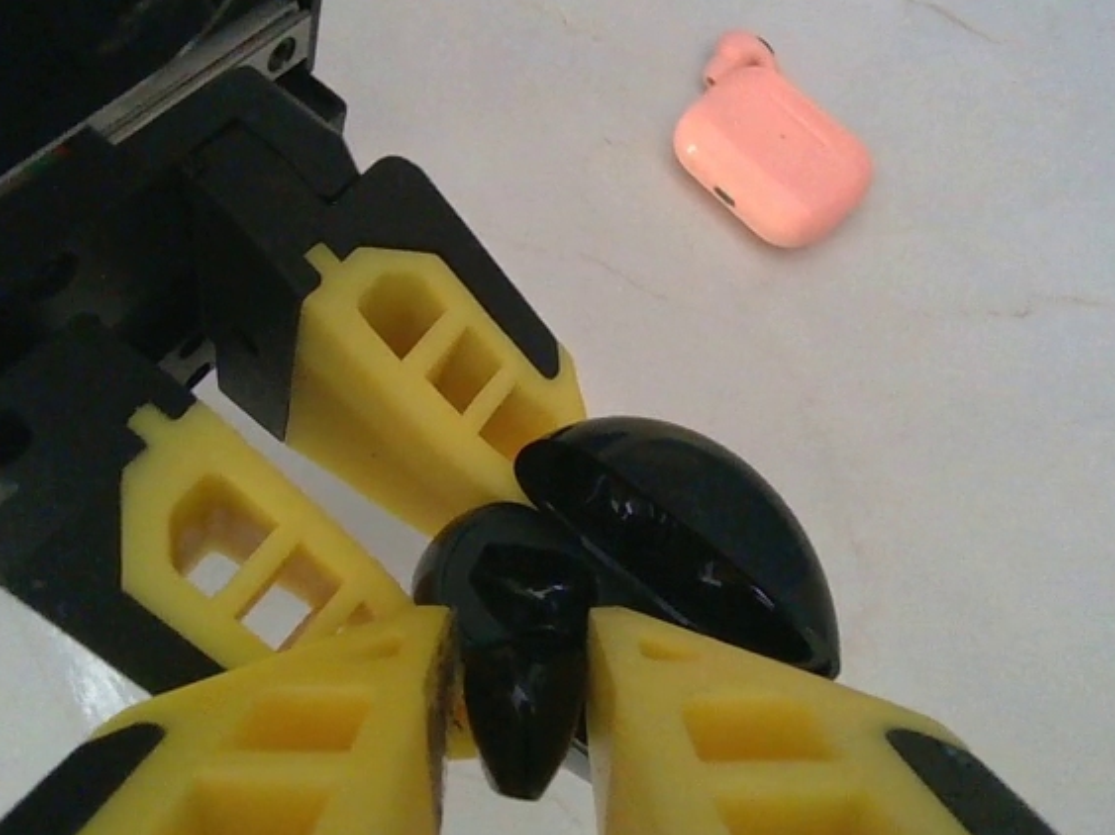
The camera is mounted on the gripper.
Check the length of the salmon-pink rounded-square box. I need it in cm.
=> 6.2 cm
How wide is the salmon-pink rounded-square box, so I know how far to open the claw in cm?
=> 4.3 cm
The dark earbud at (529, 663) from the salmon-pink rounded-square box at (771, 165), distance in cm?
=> 19.6 cm
